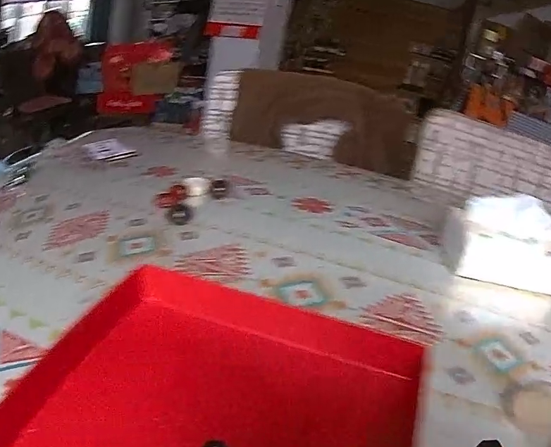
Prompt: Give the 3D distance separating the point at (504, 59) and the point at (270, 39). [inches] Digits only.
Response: 64.2

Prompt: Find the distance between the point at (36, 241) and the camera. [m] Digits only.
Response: 0.444

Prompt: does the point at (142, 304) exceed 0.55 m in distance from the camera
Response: no

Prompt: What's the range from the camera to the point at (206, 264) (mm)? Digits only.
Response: 422

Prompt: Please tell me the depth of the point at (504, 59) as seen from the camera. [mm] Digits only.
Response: 2701

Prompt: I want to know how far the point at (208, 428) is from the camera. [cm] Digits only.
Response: 24.0

